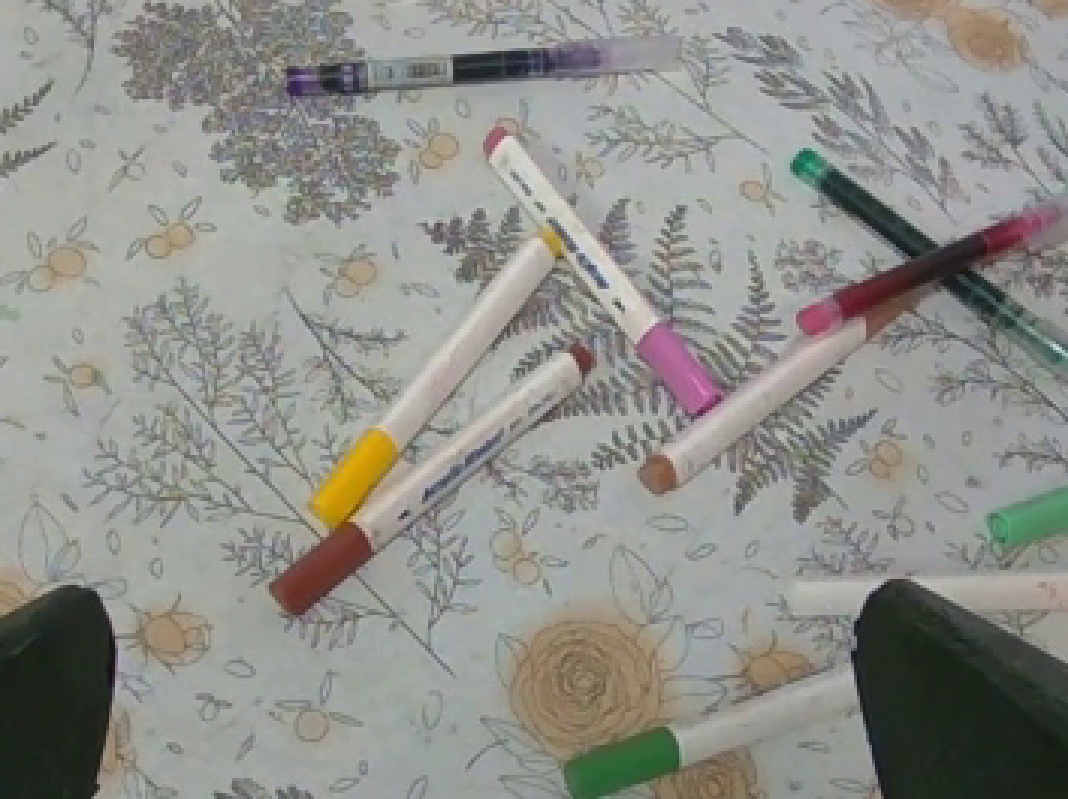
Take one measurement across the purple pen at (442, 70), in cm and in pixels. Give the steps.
Real span ≈ 14.2 cm
Opposite edges: (287, 84), (681, 51)
Span in the image = √((681 − 287)² + (84 − 51)²) = 395 px
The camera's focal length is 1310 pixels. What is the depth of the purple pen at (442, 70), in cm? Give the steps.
Depth = focal length × real span / span in the image = 1310 × 14.2 / 395 = 47.1 cm
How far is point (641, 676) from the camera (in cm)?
37.2
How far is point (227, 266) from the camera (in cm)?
42.5
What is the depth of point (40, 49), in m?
0.460
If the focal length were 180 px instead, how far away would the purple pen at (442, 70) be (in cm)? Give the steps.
Depth = focal length × real span / span in the image = 180 × 14.2 / 395 = 6.5 cm
